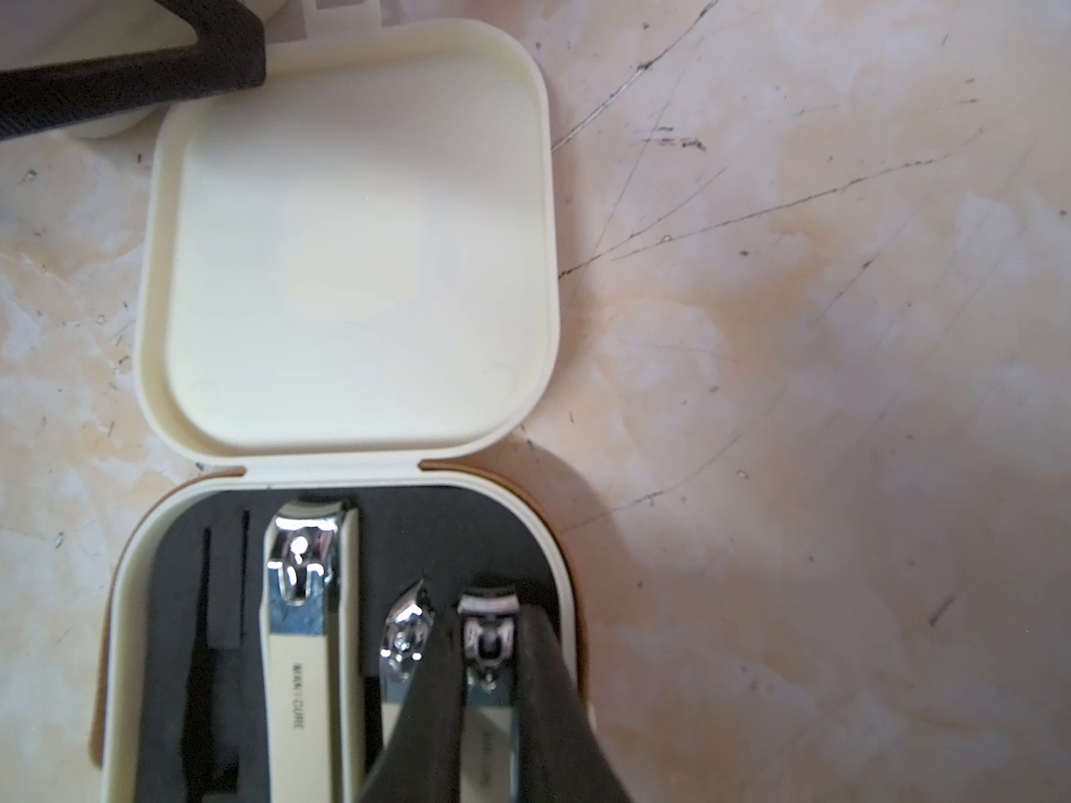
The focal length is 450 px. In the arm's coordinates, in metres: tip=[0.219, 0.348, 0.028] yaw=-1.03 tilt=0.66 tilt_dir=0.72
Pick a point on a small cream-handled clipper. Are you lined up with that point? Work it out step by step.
Small cream-handled clipper: at (486, 626)
Going straight down, the gripper lands at: (483, 654)
Offset right in the picture ≈ 0.002 m
Offset up in the picture ≈ 0.007 m
Picture right, in the arm's axes = (cos(yaw), sin(yaw)) = (cos(-1.03), sin(-1.03)) = (0.515, -0.857)
Picture up, in the arm's axes = (-sin(yaw), cos(yaw)) = (0.857, 0.515)
Move = offset right × picture right + offset up × picture up = 0.002 × (0.515, -0.857) + 0.007 × (0.857, 0.515) = (0.007, 0.002) m
Goal = tip + move = (0.219, 0.348) + (0.007, 0.002) = (0.226, 0.350) m
Distance to move = √(0.007² + 0.002²) = 0.007 m
Lined up (within 0.02 m)? 0.007 < 0.02, so yes
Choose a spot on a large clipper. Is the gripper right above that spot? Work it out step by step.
Large clipper: at (301, 626)
Going straight down, the gripper lands at: (483, 654)
Offset right in the picture ≈ -0.044 m
Offset up in the picture ≈ 0.002 m
Picture right, in the arm's axes = (cos(yaw), sin(yaw)) = (cos(-1.03), sin(-1.03)) = (0.515, -0.857)
Picture up, in the arm's axes = (-sin(yaw), cos(yaw)) = (0.857, 0.515)
Move = offset right × picture right + offset up × picture up = -0.044 × (0.515, -0.857) + 0.002 × (0.857, 0.515) = (-0.021, 0.039) m
Goal = tip + move = (0.219, 0.348) + (-0.021, 0.039) = (0.198, 0.387) m
Distance to move = √((-0.021)² + 0.039²) = 0.044 m
Lined up (within 0.02 m)? 0.044 ≥ 0.02, so no
